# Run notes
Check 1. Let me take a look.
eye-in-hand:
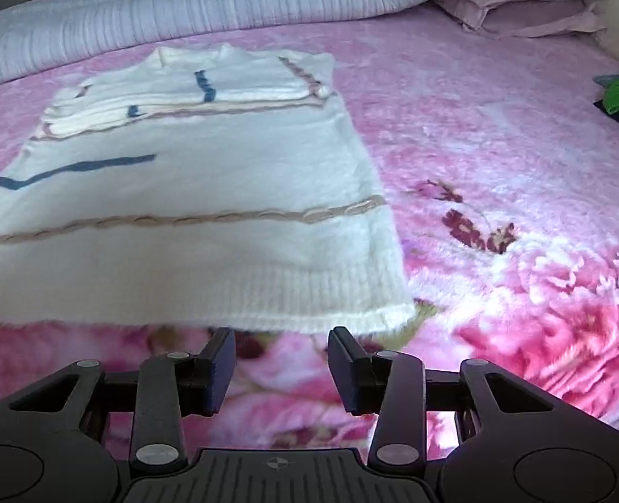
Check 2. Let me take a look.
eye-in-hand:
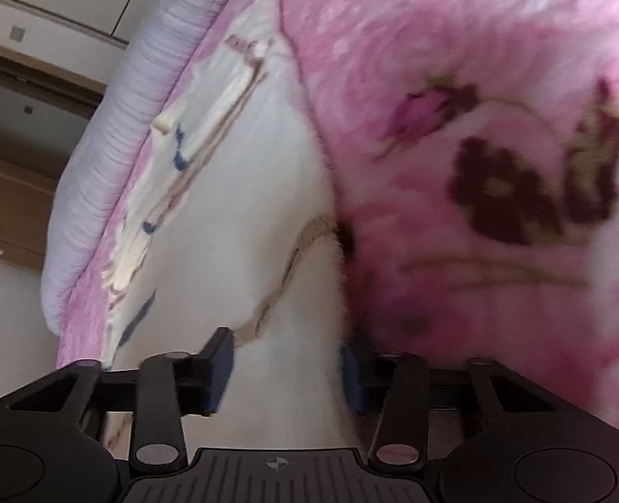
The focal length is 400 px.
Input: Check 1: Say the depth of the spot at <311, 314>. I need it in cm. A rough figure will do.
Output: 27 centimeters.
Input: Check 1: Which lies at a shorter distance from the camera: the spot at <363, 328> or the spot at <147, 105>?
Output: The spot at <363, 328>.
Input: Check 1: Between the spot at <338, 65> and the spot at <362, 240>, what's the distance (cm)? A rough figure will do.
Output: 45 centimeters.
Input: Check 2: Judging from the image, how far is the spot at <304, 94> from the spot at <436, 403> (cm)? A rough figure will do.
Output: 25 centimeters.
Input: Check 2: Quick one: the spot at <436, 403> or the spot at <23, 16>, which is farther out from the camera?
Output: The spot at <23, 16>.
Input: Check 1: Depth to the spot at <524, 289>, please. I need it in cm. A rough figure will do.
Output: 29 centimeters.
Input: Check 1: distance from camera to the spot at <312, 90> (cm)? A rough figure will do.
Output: 53 centimeters.
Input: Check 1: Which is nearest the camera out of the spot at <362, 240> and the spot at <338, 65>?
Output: The spot at <362, 240>.
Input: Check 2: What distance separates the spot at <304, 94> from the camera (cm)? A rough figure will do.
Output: 29 centimeters.
